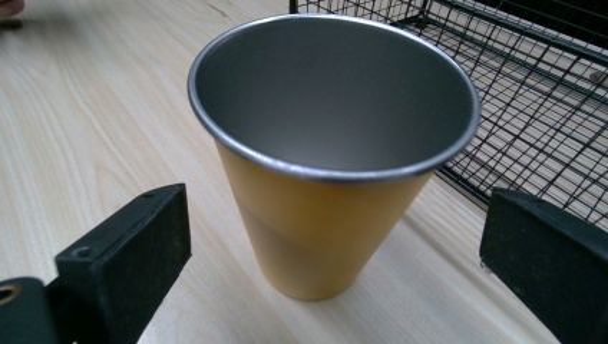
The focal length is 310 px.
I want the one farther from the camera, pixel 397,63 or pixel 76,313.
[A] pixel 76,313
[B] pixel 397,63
B

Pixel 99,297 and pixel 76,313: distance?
0.7 centimetres

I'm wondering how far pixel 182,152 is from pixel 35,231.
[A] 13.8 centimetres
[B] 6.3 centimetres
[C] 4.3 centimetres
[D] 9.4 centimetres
D

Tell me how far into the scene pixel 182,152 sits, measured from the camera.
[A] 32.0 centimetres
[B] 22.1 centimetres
B

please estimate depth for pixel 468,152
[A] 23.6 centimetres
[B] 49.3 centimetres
A

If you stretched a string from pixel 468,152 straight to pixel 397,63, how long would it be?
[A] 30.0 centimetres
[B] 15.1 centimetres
B

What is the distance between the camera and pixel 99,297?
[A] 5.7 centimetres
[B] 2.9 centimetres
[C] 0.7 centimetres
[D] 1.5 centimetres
A

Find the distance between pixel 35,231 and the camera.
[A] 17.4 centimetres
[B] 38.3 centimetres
A

